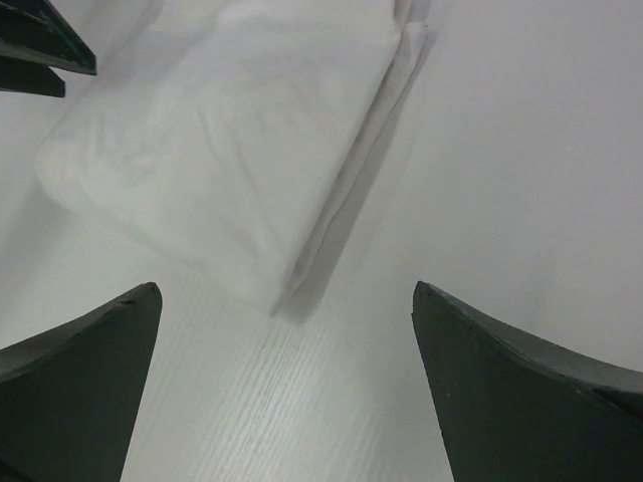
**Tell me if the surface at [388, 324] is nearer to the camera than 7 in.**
No.

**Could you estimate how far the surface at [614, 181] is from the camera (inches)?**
Around 10 in.

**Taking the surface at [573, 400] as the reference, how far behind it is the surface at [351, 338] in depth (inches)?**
7 in farther.

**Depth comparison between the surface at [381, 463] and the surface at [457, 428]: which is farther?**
The surface at [381, 463] is farther.

